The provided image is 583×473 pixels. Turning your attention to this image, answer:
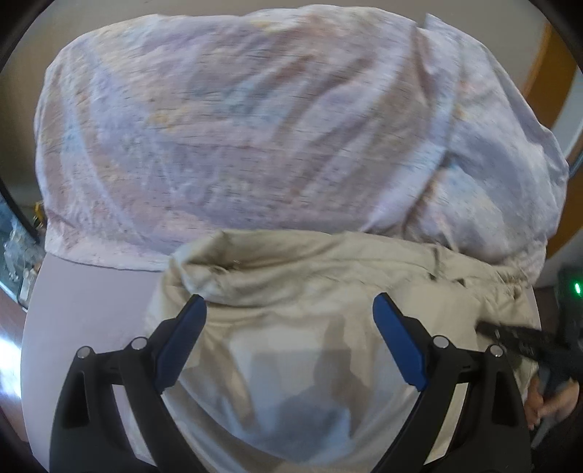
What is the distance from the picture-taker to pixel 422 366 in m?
0.060

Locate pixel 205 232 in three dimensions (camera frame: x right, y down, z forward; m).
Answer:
(-0.091, -0.006, 0.230)

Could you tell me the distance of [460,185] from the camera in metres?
0.228

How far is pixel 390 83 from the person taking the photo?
16.1 centimetres

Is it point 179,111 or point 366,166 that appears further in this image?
point 366,166

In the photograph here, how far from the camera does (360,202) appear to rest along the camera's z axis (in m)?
0.232

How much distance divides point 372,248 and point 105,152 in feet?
0.953

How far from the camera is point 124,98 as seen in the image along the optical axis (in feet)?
0.440

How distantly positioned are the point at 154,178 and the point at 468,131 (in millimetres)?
364

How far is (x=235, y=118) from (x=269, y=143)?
37 millimetres

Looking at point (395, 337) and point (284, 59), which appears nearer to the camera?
point (395, 337)

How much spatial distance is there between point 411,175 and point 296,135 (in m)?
0.144

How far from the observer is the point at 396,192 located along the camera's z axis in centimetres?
23.1

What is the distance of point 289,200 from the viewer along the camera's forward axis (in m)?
0.212

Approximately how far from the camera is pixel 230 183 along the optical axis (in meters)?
0.193

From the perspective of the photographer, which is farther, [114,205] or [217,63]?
[114,205]

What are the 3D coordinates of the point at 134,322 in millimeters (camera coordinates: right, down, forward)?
(-184, 100, 204)

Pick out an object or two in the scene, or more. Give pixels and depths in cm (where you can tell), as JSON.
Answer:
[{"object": "green indicator light", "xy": [576, 289]}, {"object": "beige padded jacket", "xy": [310, 277]}, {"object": "lavender bed sheet", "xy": [91, 302]}, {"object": "large rumpled duvet", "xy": [255, 127], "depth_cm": 17.1}]
